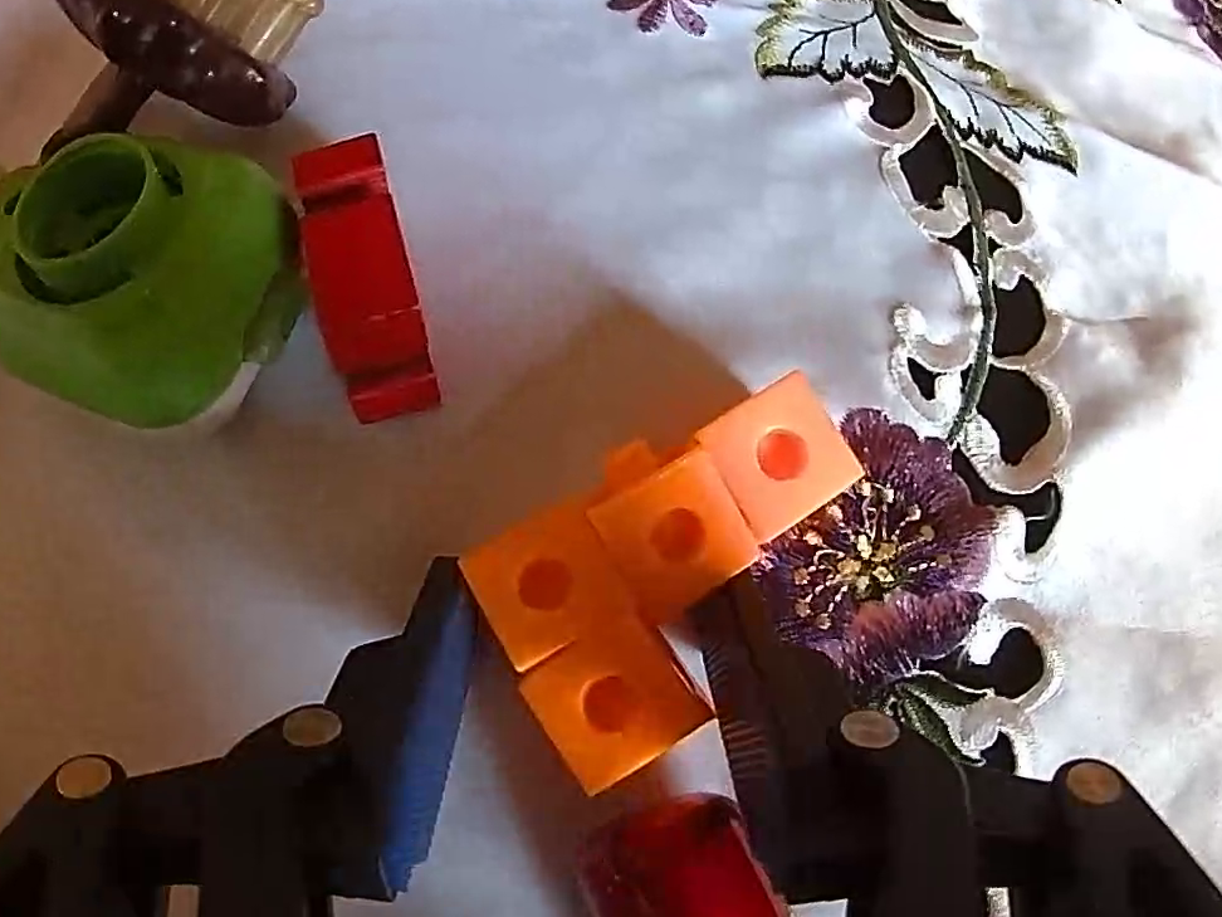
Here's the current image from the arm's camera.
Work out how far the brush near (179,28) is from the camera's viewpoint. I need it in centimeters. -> 11.6 cm
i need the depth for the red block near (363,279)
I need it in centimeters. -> 11.3 cm
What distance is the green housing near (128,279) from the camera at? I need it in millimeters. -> 103 mm
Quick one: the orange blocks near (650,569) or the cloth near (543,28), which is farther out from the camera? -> the cloth
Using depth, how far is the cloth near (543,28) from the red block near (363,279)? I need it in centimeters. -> 10.1 cm
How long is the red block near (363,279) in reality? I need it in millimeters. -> 49 mm
